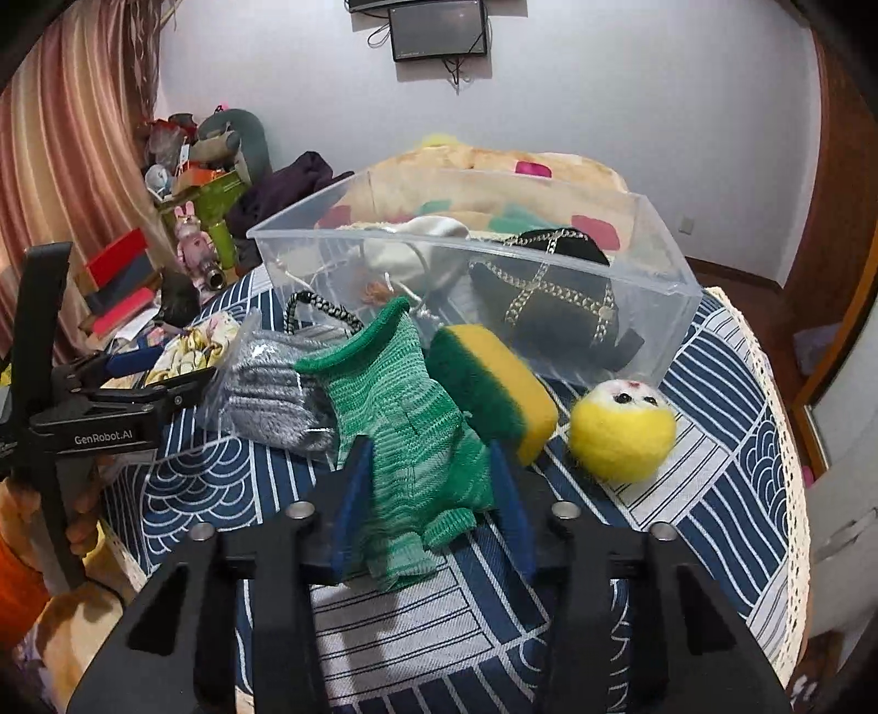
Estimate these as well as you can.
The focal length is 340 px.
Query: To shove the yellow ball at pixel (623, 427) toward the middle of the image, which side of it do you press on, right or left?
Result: right
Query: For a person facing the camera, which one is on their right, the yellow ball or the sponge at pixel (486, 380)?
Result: the sponge
